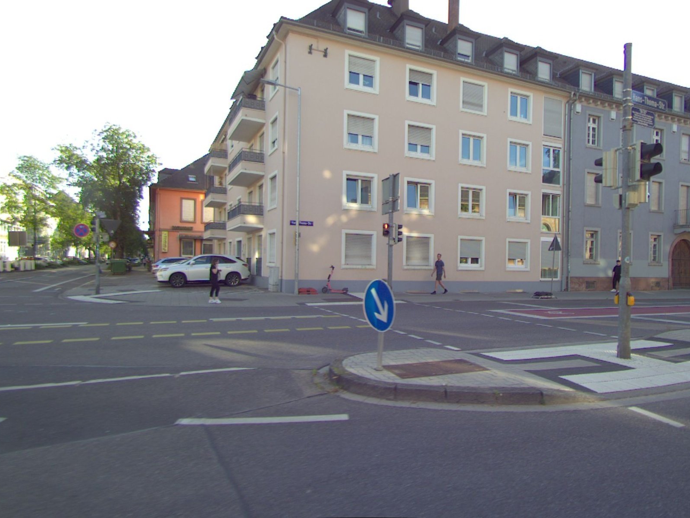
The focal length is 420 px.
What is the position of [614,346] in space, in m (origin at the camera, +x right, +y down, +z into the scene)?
(4.19, 1.32, 6.37)

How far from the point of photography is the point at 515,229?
23298 millimetres

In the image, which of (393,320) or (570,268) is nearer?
(393,320)

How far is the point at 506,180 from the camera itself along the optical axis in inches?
905

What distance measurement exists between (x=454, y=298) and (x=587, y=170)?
48.0 feet

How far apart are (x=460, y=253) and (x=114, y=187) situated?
110 ft

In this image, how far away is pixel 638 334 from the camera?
814cm

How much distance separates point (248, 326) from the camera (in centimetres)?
907

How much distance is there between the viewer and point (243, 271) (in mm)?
23576

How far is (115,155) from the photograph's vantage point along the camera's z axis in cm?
4029

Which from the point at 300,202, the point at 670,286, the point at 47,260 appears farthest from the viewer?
the point at 47,260

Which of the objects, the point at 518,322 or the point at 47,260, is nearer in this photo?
the point at 518,322

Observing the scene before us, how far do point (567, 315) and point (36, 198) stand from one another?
6551cm

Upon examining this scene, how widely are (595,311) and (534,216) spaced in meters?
11.8

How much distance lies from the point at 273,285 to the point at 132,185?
91.8 feet

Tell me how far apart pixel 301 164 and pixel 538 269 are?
49.1 feet

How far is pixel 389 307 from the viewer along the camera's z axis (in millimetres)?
4599

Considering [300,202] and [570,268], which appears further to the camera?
[570,268]

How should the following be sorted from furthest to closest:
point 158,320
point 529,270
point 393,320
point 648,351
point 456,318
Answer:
1. point 529,270
2. point 456,318
3. point 158,320
4. point 648,351
5. point 393,320

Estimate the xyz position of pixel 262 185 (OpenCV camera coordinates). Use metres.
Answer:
(-4.21, -3.65, 22.26)

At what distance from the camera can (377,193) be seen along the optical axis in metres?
20.3

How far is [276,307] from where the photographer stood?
13.7 m

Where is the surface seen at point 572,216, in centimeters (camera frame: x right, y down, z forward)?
(1365, -244, 2477)
